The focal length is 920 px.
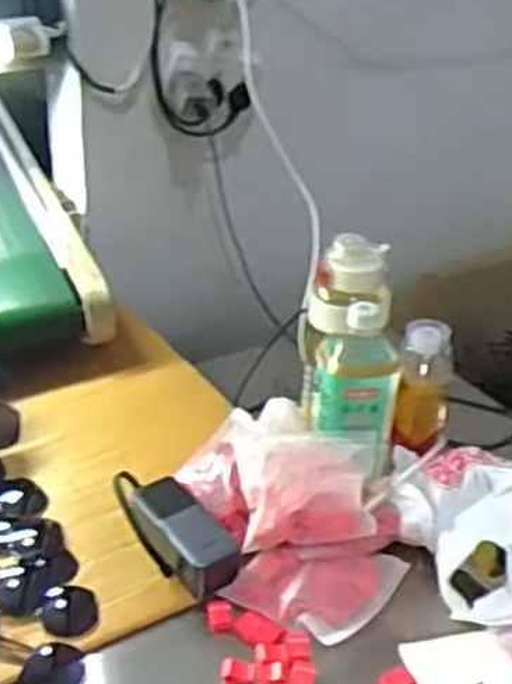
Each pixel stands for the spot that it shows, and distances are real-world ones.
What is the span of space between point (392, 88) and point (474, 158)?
288 millimetres

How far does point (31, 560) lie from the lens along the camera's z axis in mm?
994

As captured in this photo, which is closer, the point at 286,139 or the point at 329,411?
the point at 329,411

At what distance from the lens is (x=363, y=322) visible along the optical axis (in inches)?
37.06

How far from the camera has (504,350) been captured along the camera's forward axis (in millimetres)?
1848

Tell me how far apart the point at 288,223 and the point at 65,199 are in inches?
12.43

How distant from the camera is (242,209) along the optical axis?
4.181 feet

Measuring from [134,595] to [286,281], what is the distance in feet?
1.878

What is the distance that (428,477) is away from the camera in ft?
3.095

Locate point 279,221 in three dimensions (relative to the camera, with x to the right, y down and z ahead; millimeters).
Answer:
(31, -165, 1309)

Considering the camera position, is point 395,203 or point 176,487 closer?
point 176,487

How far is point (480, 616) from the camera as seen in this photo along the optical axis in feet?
2.767

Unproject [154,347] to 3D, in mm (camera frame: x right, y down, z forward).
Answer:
(-133, 9, 1195)

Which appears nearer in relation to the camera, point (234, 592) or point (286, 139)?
point (234, 592)

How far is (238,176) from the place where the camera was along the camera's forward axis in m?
1.260

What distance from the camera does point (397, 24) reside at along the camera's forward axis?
157.9 centimetres

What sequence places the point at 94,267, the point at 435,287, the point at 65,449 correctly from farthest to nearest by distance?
1. the point at 435,287
2. the point at 94,267
3. the point at 65,449

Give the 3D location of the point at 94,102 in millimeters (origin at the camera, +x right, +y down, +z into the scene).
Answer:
(-214, -312, 1234)

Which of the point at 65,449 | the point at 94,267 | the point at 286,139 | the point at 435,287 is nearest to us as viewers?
the point at 65,449

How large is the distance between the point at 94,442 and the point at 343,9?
0.814 meters

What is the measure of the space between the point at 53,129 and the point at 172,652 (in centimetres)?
77.6

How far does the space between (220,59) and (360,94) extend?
16.45 inches

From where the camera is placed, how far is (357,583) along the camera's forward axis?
2.899 feet
